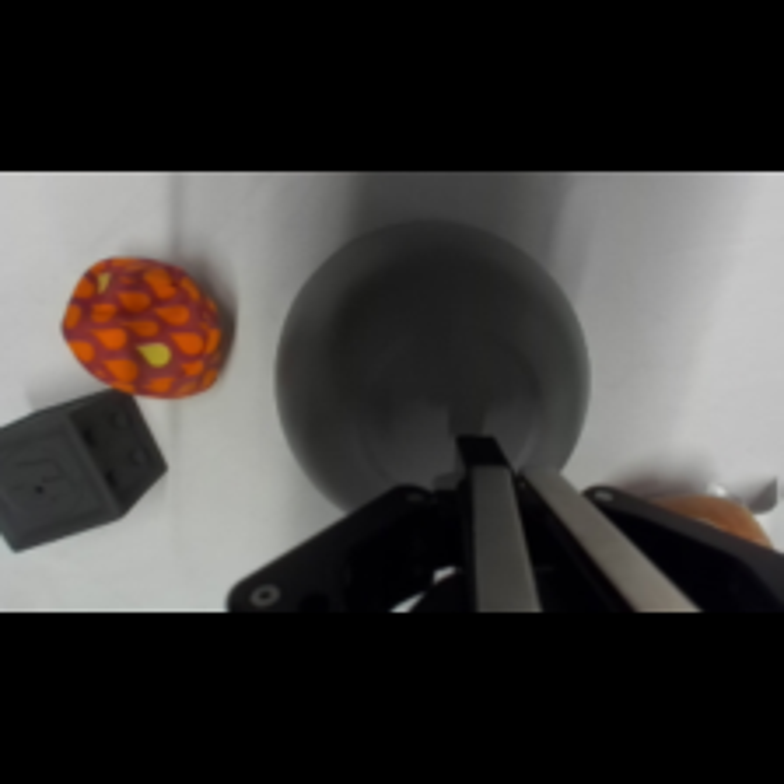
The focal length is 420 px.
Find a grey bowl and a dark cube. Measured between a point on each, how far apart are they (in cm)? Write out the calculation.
Grey bowl: at (411, 337), depth ≈ 18.2 cm
Dark cube: at (68, 470), depth ≈ 19.6 cm
Offset across the image ≈ 16.9 cm
Depth offset = 19.6 - 18.2 = 1.4 cm
Straight-line distance = √(offset across the image² + depth offset²) = √(16.9² + 1.4²) = 17.0 cm
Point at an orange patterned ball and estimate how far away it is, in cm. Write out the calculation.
Pixel: (141, 327)
Opposite edges: (143, 260), (143, 393)
Span in the image = 393 - 260 = 133 px
Physical span ≈ 5.9 cm
Depth = focal length · physical span / span in the image = 420 · 5.9 / 133 = 18.6 cm
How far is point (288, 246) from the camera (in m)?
0.223
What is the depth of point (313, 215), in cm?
22.0
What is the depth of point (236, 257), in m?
0.222
